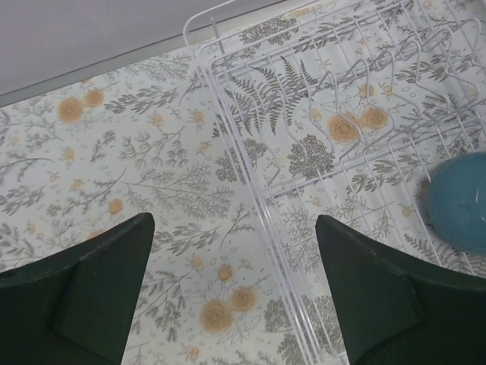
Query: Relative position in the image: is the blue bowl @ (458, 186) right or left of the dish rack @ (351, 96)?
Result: right
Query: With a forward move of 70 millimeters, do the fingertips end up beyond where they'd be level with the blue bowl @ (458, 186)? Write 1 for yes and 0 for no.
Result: 0
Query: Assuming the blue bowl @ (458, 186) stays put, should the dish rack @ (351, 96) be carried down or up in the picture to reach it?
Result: down
